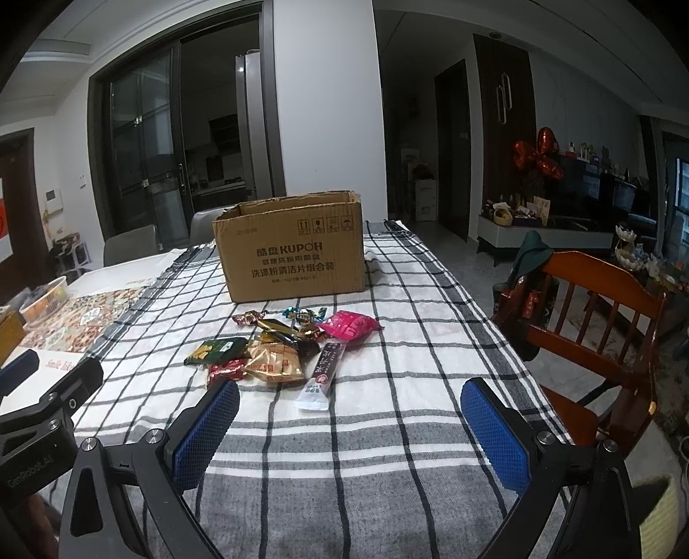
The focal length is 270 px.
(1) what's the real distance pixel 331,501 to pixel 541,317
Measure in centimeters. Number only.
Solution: 56.3
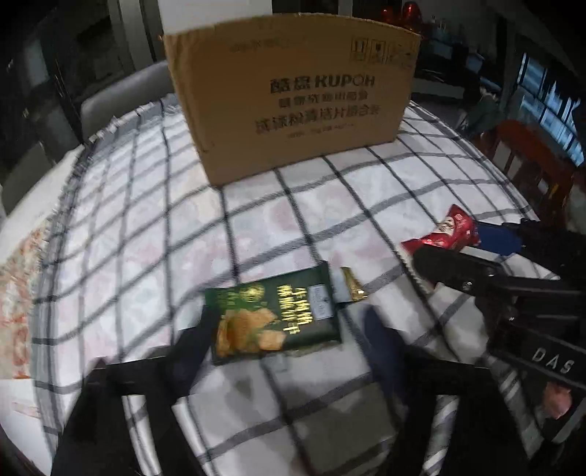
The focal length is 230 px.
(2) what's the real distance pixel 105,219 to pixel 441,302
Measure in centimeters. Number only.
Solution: 35.3
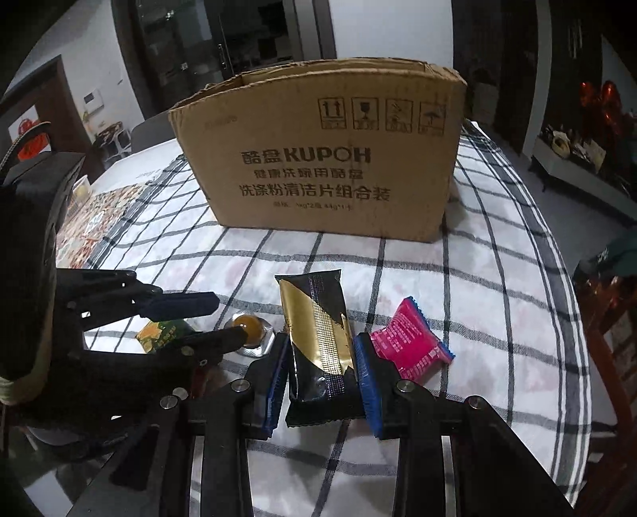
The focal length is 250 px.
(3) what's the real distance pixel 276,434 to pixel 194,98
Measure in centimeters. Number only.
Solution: 29.8
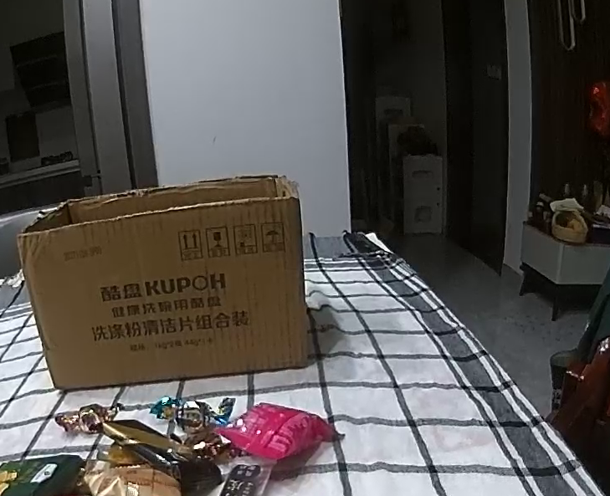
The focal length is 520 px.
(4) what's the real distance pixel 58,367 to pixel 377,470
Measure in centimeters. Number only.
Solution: 29.2
